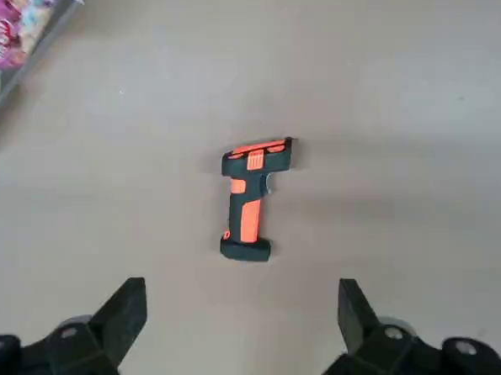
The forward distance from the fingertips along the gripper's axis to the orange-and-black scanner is 31.8 centimetres.
